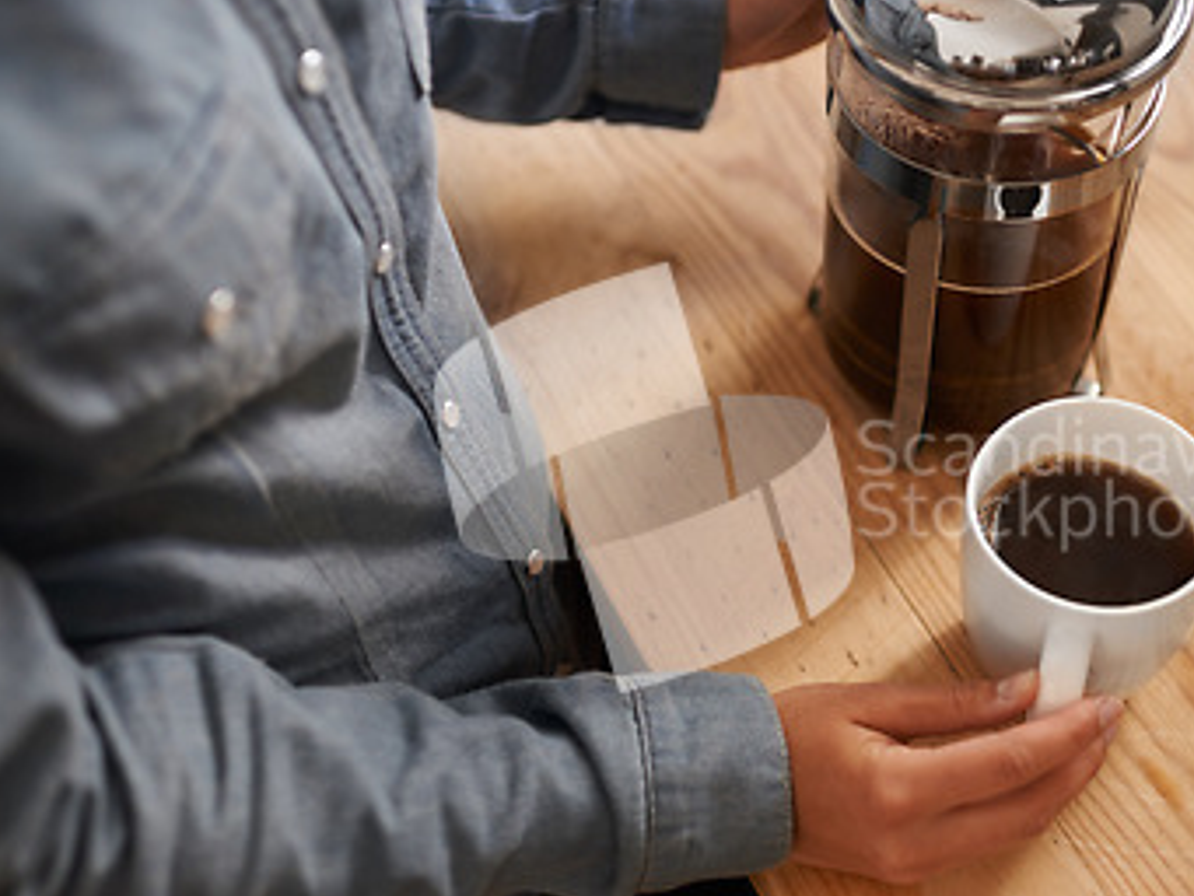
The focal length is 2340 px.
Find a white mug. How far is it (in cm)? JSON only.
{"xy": [1080, 624], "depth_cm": 75.1}
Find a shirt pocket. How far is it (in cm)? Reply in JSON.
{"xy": [180, 302], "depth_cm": 66.5}
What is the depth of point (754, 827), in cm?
77.3
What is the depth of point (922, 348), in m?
0.824
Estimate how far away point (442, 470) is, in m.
0.805
